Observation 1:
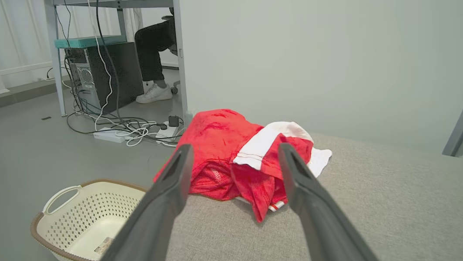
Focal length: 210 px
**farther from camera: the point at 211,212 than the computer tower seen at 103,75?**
no

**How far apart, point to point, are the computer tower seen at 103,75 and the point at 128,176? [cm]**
93.6

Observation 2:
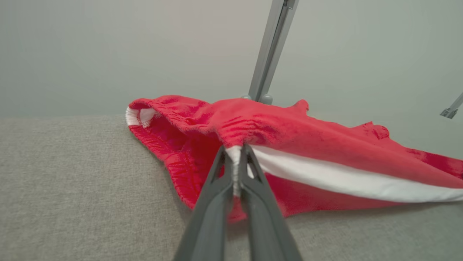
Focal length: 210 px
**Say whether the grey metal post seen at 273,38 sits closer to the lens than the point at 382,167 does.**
no

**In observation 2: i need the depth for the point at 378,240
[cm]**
16.2

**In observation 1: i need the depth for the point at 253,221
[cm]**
26.9

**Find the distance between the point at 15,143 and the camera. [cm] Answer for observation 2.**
18.4

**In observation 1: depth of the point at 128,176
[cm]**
96.4

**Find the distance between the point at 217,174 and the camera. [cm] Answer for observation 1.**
31.2

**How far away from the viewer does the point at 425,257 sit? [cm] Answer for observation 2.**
15.5

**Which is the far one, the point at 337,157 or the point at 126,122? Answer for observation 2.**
point at 126,122

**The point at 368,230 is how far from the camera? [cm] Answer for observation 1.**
24.4

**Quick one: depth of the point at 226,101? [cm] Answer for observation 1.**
89.2

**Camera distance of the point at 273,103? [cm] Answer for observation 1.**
81.4

